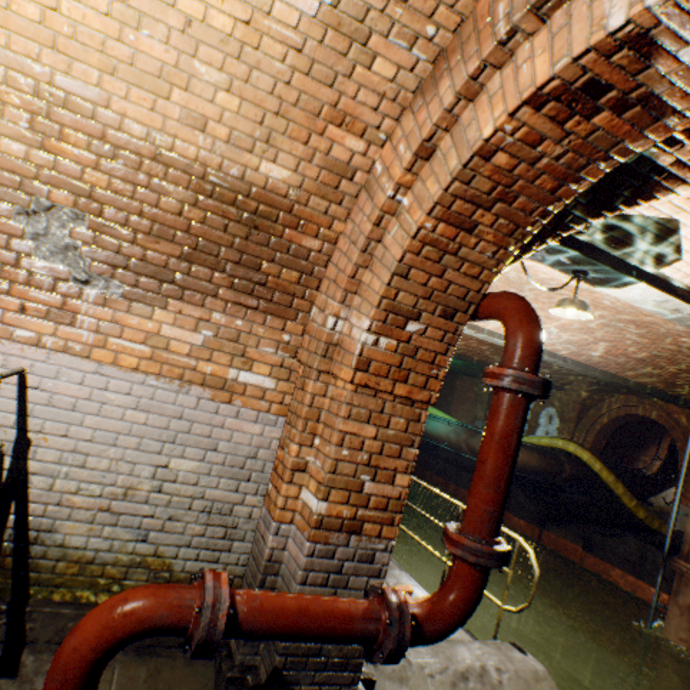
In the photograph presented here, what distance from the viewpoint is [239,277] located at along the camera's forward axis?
10.9 ft

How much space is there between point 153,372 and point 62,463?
0.84m

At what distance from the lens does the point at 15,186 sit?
273 cm

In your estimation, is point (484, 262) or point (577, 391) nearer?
point (484, 262)

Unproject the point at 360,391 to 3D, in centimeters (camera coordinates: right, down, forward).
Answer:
(9, 31, 310)

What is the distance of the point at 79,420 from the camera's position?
3026 mm

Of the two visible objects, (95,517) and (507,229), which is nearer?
(507,229)

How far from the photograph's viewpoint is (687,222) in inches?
166

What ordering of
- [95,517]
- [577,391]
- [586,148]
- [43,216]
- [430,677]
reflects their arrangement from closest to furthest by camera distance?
[586,148], [43,216], [95,517], [430,677], [577,391]

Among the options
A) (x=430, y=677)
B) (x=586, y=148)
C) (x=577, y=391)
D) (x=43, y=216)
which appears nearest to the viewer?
(x=586, y=148)

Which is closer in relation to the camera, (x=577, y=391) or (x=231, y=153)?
(x=231, y=153)

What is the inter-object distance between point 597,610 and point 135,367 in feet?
52.2

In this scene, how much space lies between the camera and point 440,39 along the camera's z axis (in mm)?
2601

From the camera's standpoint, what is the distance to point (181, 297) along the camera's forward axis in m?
3.20

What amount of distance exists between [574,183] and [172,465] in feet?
10.4

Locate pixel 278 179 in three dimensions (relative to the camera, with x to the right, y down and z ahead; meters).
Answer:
(-0.46, -1.13, 3.11)

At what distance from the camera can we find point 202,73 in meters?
2.66

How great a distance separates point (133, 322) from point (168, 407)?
65 centimetres

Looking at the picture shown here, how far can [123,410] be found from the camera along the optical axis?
3132mm

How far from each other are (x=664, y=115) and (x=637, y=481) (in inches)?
783

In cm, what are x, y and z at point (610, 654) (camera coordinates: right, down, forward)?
(743, 873, 1320)

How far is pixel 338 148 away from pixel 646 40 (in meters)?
1.72

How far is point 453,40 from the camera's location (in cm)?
258
